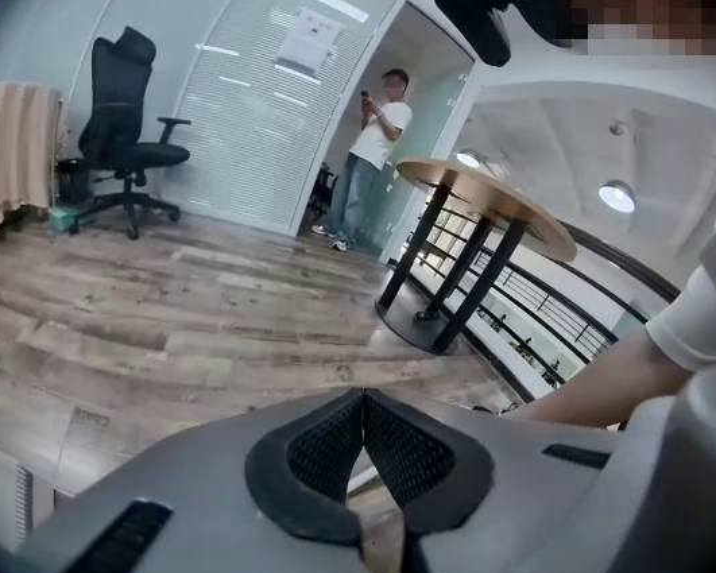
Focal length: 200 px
**Question:** Identify the one closer to the camera: the spot at pixel (509, 154) or the standing person at (372, 147). Answer in a sentence.
**Answer:** The closer one is the standing person at (372, 147).

**Question:** How far apart, point to point, are the standing person at (372, 147) and the spot at pixel (204, 138)? Tell me briefly.
**Answer:** Around 4.2 ft, point to point.

**Question:** Measure the straight-line distance from the spot at pixel (393, 216) to the spot at pixel (269, 243). Tell me briefly.
**Answer:** Around 4.0 ft.

**Question:** Which is at less depth: the spot at pixel (335, 378) or the spot at pixel (269, 243)? Answer in a sentence.
**Answer:** Pretty sure it's the spot at pixel (335, 378).

**Question:** Depth reading at the spot at pixel (393, 216)? Tell me briefly.
**Answer:** Approximately 6.4 ft.

